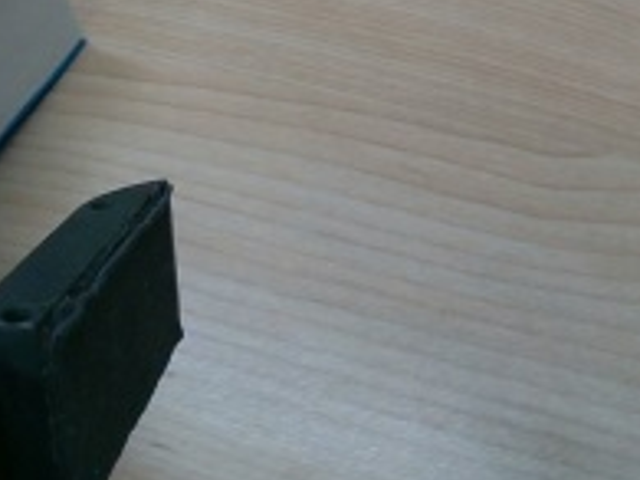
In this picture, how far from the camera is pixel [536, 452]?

140 mm

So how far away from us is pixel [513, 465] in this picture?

140 mm

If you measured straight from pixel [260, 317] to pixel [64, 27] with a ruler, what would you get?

103 mm

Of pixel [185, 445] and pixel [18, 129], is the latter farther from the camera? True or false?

true

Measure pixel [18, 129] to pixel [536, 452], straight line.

154 mm

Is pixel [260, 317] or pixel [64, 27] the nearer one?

pixel [260, 317]

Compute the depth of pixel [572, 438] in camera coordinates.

140 mm

